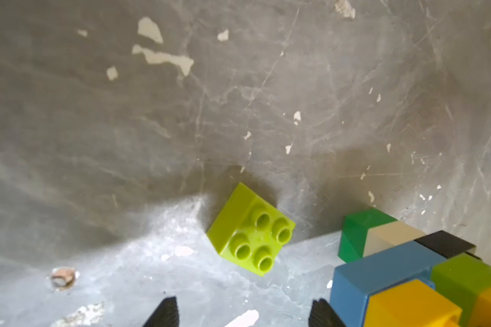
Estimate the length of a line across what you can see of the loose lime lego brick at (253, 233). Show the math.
Physical size ≈ 3.6 cm
Opposite edges: (219, 212), (279, 250)
Size in the image = √((279 - 219)² + (250 - 212)²) = 71 px
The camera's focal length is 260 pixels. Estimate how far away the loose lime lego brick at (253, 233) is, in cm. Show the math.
Depth = focal length × physical size / size in the image = 260 × 3.6 / 71 = 13.2 cm
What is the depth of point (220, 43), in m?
0.112
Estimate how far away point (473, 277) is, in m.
0.125
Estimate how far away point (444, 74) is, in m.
0.189
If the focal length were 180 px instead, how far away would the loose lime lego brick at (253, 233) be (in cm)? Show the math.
Depth = focal length × physical size / size in the image = 180 × 3.6 / 71 = 9.1 cm
